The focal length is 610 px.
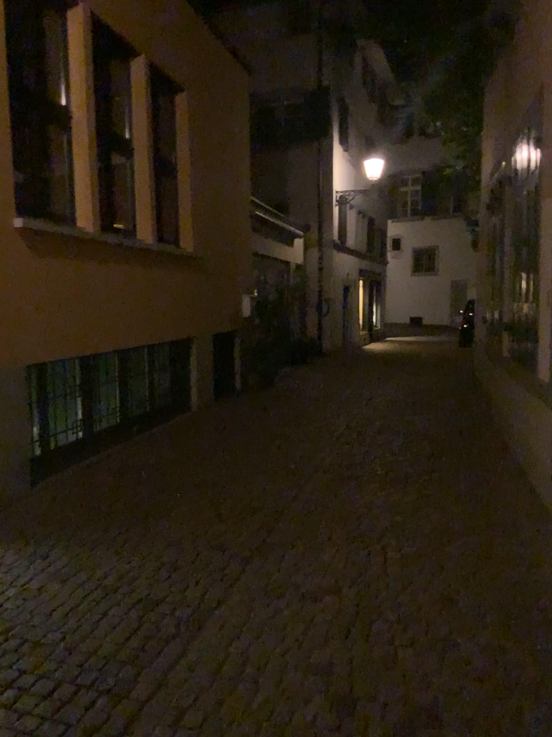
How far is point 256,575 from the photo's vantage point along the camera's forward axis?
3.42 meters

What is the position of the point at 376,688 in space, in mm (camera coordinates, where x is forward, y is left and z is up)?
(2420, -404, -1297)

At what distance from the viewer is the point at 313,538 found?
12.8 ft

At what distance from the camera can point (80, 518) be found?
4.22 metres

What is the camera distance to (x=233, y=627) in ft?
9.49

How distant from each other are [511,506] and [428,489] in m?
0.67

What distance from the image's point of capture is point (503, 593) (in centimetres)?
310

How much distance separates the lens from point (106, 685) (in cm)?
247

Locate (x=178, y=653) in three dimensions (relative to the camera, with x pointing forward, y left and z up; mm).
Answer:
(2691, 426, -1290)

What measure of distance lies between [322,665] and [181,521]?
185 centimetres

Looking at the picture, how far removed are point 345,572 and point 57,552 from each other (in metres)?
1.73

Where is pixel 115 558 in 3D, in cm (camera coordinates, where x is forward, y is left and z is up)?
(361, 94, -117)

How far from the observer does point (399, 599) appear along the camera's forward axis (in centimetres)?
310

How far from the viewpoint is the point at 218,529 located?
4078mm

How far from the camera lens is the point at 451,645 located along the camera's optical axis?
2688mm
